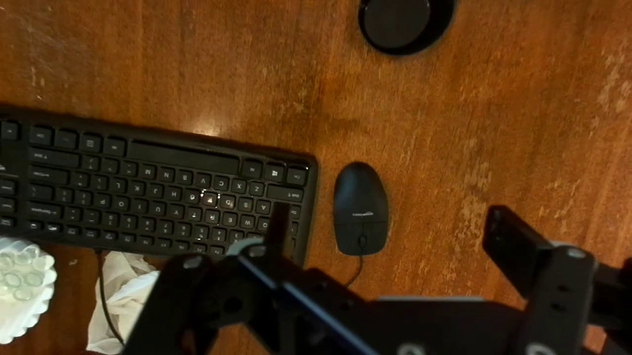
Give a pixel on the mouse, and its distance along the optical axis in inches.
<360, 202>, 15.4 inches
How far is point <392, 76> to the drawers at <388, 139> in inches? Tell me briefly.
No drawers in view, so I can't say.
